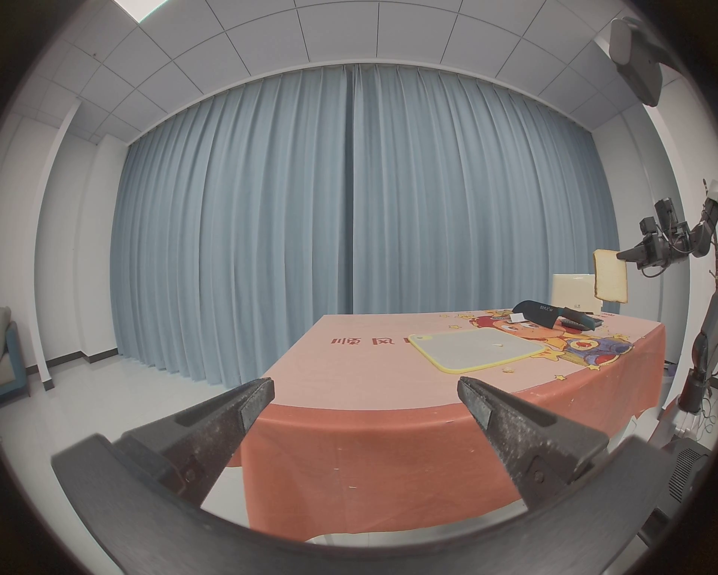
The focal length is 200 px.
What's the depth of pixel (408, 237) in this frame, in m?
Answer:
That's 1.248 metres.
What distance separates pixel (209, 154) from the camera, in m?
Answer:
The camera is 1.223 metres from pixel (209, 154).
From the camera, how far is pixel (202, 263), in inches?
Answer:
Somewhere near 49.9 inches.
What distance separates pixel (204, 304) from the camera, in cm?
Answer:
I'd estimate 128.1 centimetres.
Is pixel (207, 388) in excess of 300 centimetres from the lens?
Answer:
no
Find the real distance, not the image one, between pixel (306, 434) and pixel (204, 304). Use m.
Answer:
I'd say 1.611 metres.
